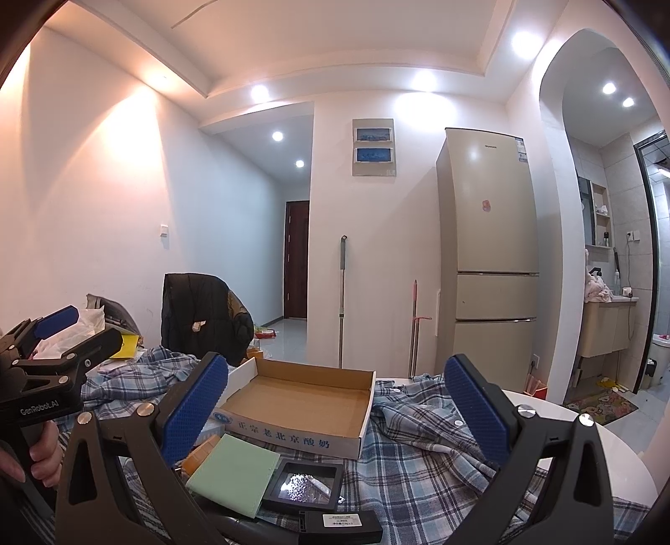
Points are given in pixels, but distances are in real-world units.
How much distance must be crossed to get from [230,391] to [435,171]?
1.86 m

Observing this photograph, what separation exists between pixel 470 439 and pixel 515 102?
2372 mm

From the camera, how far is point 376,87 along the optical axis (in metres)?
1.70

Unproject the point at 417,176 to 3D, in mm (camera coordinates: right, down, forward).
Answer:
(606, -755, 1698)

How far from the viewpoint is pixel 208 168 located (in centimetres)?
239.0

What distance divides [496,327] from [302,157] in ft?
10.26

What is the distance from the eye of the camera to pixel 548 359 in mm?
1174

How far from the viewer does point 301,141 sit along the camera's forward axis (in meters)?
2.75

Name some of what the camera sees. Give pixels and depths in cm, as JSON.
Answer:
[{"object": "black framed case", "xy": [305, 484], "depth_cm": 20.9}]

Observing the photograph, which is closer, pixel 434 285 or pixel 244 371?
pixel 244 371

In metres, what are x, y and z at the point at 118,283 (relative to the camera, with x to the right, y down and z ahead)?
(-1.572, 0.022, 1.395)

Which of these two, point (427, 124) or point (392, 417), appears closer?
point (392, 417)

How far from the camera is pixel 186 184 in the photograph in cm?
207.9

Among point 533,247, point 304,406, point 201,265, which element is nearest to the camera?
point 304,406

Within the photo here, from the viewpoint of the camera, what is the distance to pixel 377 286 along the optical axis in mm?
1773

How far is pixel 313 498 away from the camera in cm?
19.1

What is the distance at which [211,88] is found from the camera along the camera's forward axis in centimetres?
165.1

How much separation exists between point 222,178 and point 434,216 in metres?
2.38
